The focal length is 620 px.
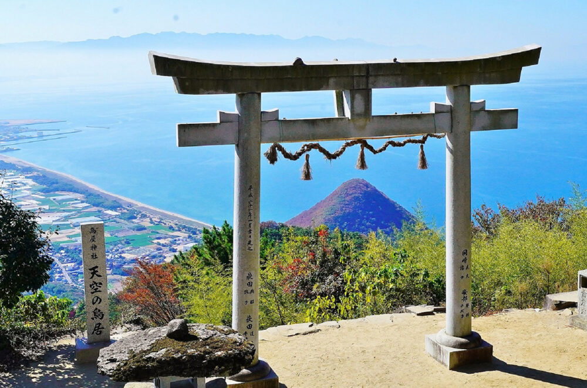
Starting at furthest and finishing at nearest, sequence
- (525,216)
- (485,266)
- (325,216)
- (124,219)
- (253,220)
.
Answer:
1. (124,219)
2. (325,216)
3. (525,216)
4. (485,266)
5. (253,220)

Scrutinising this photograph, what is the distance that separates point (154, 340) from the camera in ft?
14.7

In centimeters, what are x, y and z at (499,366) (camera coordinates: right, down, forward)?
(240, 201, 726)

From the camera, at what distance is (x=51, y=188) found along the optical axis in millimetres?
53562

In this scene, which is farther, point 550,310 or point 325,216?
point 325,216

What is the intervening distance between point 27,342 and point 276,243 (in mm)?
8617

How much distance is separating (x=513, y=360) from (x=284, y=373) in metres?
2.76

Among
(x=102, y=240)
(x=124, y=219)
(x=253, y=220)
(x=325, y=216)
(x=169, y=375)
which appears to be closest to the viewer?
(x=169, y=375)

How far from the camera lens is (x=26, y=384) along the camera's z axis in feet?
25.0

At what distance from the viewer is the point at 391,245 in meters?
13.9

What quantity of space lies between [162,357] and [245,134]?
2.58 meters

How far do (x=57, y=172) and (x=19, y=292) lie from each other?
196 feet

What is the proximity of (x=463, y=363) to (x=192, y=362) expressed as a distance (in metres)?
4.04

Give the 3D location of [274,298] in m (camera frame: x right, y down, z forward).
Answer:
(-0.36, 1.99, 11.87)

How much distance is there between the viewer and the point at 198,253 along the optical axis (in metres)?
15.3

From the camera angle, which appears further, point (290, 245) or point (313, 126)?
point (290, 245)

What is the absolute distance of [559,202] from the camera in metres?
17.5

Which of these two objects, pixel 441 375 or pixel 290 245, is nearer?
pixel 441 375

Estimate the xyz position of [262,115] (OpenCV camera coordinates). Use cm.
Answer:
(-31, -79, 627)

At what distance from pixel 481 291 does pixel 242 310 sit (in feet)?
20.1

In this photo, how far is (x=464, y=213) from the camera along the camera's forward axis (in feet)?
23.2

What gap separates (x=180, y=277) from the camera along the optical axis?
13242 mm

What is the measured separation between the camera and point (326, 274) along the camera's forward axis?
12.1m
